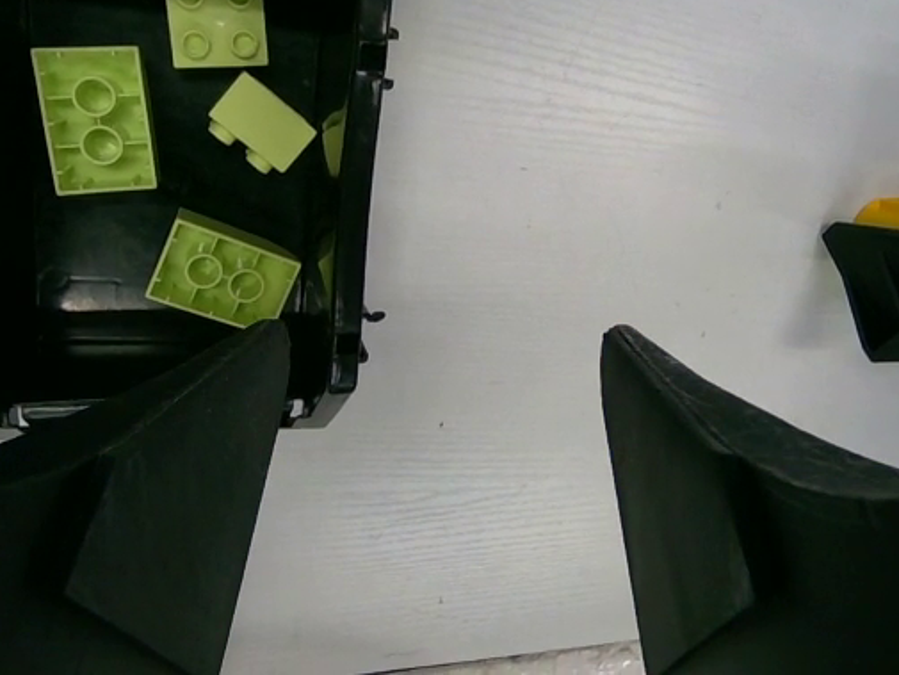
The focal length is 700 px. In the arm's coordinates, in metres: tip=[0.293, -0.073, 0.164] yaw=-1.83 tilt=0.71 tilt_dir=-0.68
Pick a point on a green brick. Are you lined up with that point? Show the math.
Green brick: at (89, 88)
Where the gripper would land if lowered straight down: (370, 261)
Error right in the picture ≈ -0.080 m
Error up in the picture ≈ 0.052 m
Picture right, in the arm's axes = (cos(yaw), sin(yaw)) = (cos(-1.83), sin(-1.83)) = (-0.256, -0.967)
Picture up, in the arm's axes = (-sin(yaw), cos(yaw)) = (0.967, -0.256)
Move = error right × picture right + error up × picture up = -0.080 × (-0.256, -0.967) + 0.052 × (0.967, -0.256) = (0.071, 0.064) m
Target = tip + move = (0.293, -0.073) + (0.071, 0.064) = (0.364, -0.009) m
Length of the move = √(0.071² + 0.064²) = 0.096 m
Lined up (within 0.02 m)? 0.096 ≥ 0.02, so no
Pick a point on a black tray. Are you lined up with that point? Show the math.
Black tray: at (27, 278)
Where the gripper would land if lowered straight down: (370, 261)
Error right in the picture ≈ -0.109 m
Error up in the picture ≈ -0.013 m
Picture right, in the arm's axes = (cos(yaw), sin(yaw)) = (cos(-1.83), sin(-1.83)) = (-0.256, -0.967)
Picture up, in the arm's axes = (-sin(yaw), cos(yaw)) = (0.967, -0.256)
Move = error right × picture right + error up × picture up = -0.109 × (-0.256, -0.967) + (-0.013) × (0.967, -0.256) = (0.015, 0.109) m
Target = tip + move = (0.293, -0.073) + (0.015, 0.109) = (0.308, 0.036) m
Length of the move = √(0.015² + 0.109²) = 0.110 m
Lined up (within 0.02 m)? 0.110 ≥ 0.02, so no
